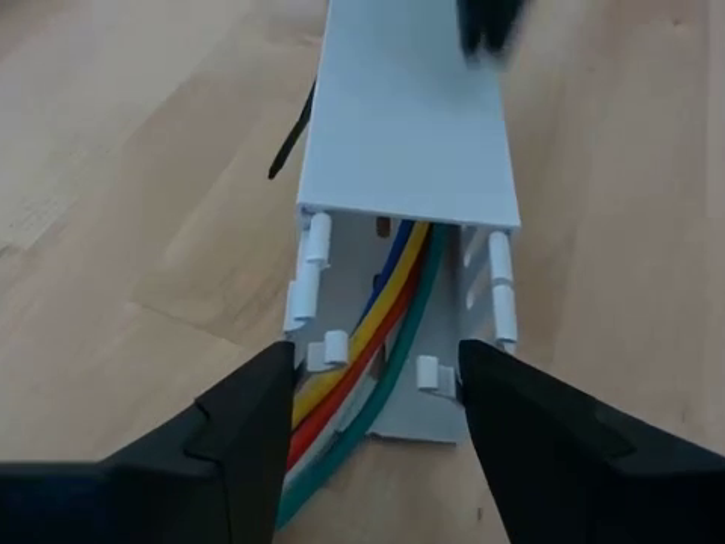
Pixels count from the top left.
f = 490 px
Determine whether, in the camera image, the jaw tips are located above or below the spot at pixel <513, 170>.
below
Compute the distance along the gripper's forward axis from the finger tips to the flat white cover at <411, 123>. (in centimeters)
2.8 cm
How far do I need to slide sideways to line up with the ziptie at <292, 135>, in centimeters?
left: 2.9 cm
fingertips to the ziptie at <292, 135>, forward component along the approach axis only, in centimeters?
10.6 cm
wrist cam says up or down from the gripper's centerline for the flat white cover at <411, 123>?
up
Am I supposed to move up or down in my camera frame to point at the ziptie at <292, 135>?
up
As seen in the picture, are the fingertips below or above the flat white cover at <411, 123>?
below
